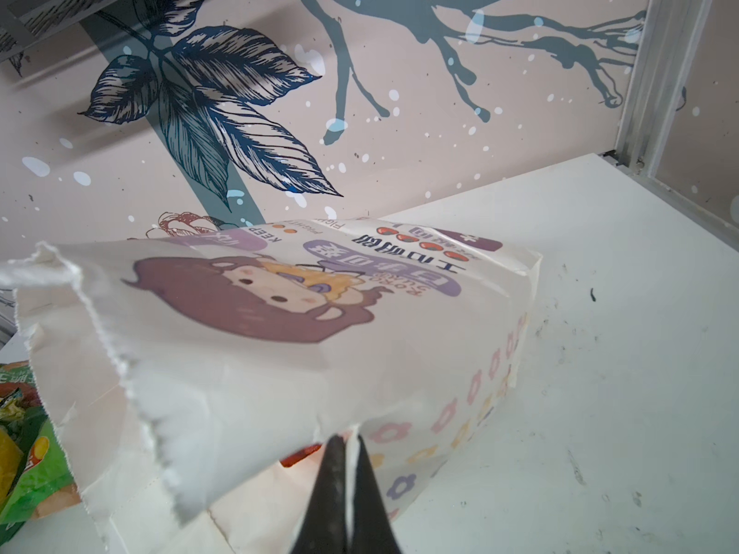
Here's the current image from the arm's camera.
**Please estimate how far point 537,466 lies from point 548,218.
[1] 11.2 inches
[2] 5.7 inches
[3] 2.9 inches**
1

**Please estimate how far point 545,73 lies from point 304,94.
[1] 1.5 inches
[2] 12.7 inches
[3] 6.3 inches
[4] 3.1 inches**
2

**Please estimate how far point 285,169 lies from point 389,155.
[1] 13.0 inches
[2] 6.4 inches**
2

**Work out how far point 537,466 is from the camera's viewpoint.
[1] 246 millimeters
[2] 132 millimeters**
1

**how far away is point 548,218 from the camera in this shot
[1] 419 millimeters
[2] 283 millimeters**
1

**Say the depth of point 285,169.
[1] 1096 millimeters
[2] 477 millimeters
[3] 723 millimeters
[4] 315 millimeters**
2

